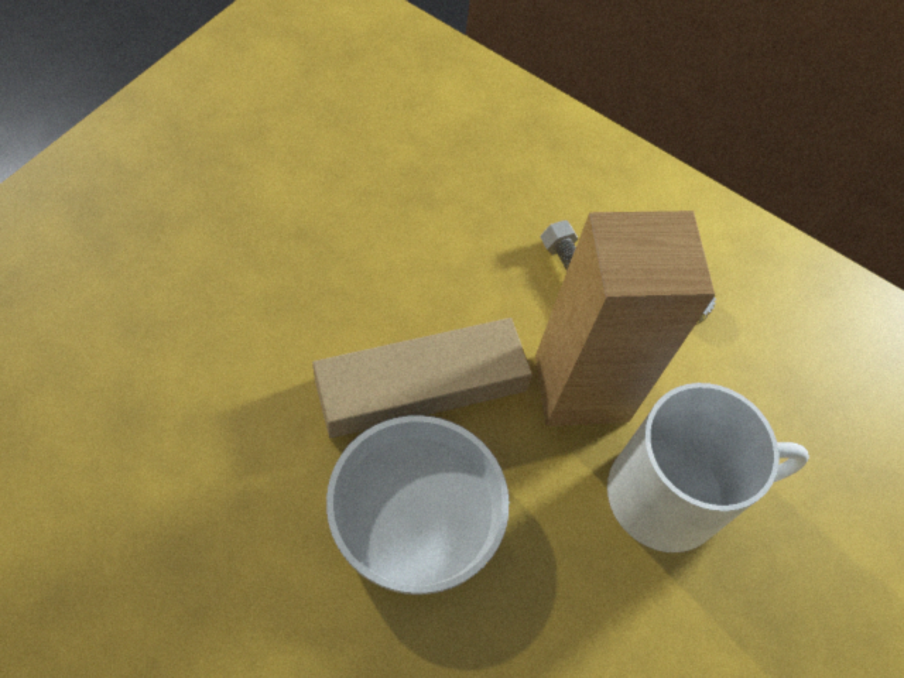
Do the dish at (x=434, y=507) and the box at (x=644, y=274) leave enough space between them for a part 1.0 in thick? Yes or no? Yes
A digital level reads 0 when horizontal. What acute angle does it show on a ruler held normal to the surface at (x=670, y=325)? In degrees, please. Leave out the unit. 0
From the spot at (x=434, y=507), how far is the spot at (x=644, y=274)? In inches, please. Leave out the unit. 8.7
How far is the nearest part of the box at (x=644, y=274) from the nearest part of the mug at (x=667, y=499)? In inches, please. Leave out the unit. 0.6
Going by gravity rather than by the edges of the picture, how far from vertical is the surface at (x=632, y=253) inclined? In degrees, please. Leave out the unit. 90
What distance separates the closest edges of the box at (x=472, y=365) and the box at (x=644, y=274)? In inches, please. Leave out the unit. 0.4
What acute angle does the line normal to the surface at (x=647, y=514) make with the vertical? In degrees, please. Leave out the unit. 90
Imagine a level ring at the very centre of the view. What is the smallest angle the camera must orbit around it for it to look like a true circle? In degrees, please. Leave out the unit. 29
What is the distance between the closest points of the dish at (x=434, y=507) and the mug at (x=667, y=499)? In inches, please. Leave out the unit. 3.0
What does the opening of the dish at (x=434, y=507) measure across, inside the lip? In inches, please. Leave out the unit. 4.4
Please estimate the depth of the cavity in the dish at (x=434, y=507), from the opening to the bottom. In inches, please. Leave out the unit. 0.8
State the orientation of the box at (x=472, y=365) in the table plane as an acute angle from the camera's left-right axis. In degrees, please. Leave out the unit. 17
